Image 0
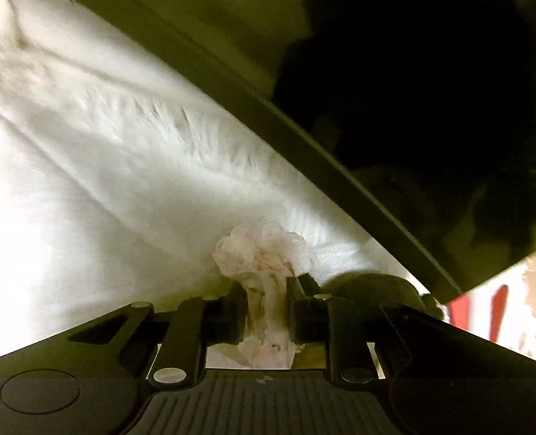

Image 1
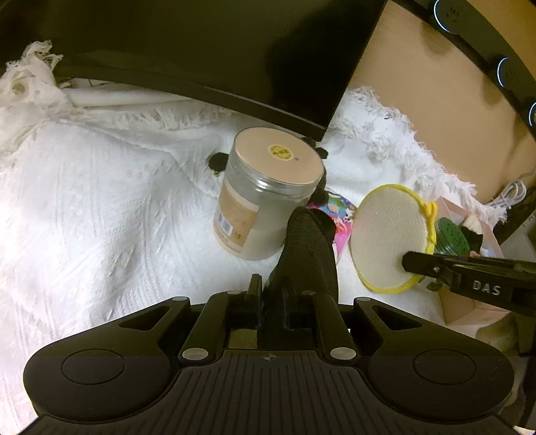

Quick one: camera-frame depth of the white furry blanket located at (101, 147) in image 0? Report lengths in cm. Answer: 13.5
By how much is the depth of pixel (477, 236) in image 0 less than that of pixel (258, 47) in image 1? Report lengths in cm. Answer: 5.2
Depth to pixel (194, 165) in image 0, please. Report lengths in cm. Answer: 17.9
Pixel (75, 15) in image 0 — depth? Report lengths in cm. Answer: 12.4
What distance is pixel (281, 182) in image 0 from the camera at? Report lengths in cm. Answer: 20.1
